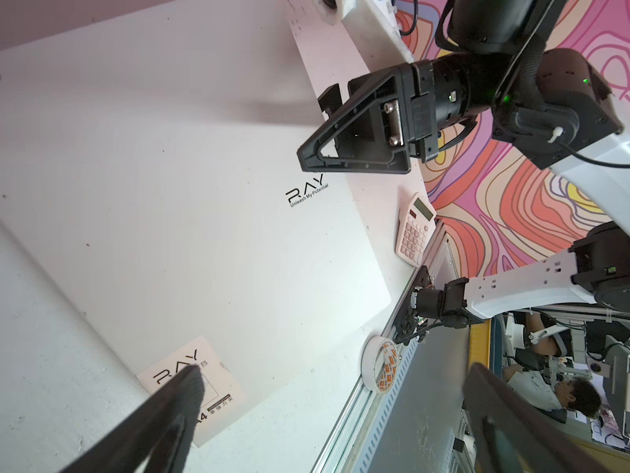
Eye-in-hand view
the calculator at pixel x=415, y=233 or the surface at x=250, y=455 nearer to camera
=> The surface at x=250, y=455 is closer to the camera.
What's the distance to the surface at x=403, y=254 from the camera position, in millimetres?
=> 583 millimetres or so.
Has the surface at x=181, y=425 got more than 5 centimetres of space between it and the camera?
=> Yes
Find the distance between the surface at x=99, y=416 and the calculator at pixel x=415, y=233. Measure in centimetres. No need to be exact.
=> It comes to 58 centimetres.
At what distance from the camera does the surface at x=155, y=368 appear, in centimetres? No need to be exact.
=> About 25 centimetres from the camera.
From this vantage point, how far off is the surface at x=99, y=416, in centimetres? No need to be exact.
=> The camera is 22 centimetres from the surface at x=99, y=416.
